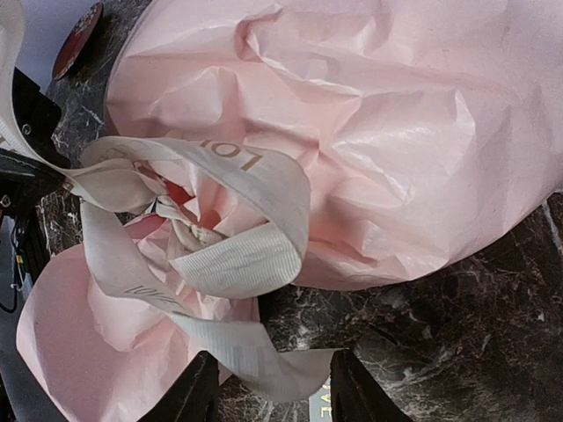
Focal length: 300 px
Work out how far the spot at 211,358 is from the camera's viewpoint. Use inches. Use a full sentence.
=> The depth of the spot at 211,358 is 3.6 inches.
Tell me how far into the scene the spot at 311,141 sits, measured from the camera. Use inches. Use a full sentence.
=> The spot at 311,141 appears at a camera distance of 4.2 inches.
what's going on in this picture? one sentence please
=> black gripper fingers are at a pale ribbon tied around some crinkled pink wrapping on a dark, marbled surface.
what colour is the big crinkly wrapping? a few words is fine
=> pale pink
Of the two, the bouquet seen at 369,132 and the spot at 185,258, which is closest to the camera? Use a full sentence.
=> Of the spot at 185,258 and the bouquet seen at 369,132, the one nearer the lens is the bouquet seen at 369,132.
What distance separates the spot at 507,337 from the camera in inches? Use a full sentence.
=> The camera is separated from the spot at 507,337 by 4.1 inches.
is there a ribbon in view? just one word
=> yes
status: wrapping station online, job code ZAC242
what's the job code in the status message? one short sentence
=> the job code is ZAC242.
